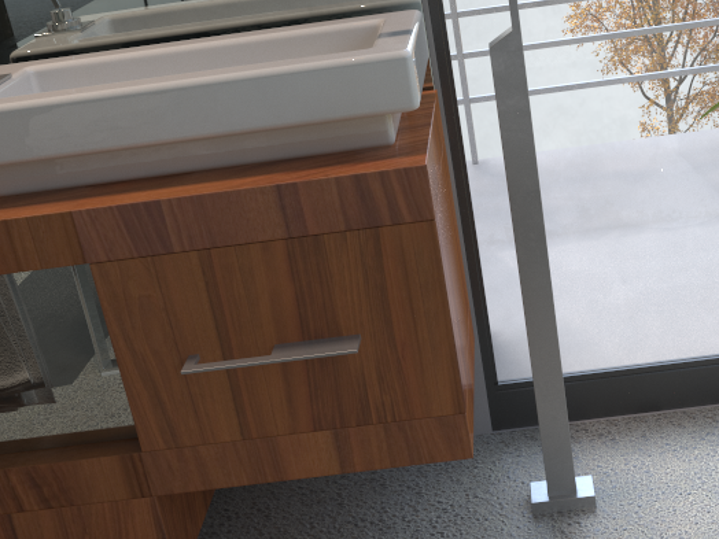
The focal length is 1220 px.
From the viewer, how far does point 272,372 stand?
73.1 inches

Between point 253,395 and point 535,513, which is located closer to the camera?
point 253,395

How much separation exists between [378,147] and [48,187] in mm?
500

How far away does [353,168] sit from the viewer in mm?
1756

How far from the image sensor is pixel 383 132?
1814mm

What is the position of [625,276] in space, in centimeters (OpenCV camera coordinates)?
(153, 4, 690)

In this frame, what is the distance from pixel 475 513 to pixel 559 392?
0.29 metres

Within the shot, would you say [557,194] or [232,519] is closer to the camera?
[232,519]

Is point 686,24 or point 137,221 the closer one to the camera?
point 137,221

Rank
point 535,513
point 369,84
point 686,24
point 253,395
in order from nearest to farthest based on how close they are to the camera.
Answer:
point 369,84
point 253,395
point 535,513
point 686,24

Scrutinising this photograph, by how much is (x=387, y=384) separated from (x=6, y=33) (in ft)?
3.05

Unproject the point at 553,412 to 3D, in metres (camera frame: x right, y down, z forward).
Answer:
(0.33, 0.24, 2.05)

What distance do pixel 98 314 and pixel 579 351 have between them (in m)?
4.96

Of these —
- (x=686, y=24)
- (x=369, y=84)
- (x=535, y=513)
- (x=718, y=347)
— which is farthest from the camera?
(x=686, y=24)

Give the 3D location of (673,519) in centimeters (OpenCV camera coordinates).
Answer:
(53, 42, 202)

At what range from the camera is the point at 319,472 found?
1915 mm

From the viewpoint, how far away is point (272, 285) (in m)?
1.80

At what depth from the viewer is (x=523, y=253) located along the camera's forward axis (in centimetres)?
195

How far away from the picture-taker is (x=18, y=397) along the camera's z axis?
1.97 m

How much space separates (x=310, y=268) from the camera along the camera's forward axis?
1.79m

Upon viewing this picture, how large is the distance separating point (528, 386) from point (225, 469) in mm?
699

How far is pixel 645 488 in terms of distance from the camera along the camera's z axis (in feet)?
6.94

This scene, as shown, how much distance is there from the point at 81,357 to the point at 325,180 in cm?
50
